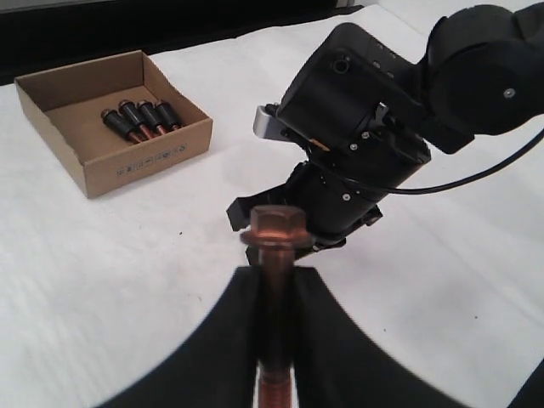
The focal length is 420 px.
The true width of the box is 6.0 inches.
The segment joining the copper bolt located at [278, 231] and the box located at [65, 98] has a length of 18.8 inches.
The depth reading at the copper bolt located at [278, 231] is 4.2 inches.
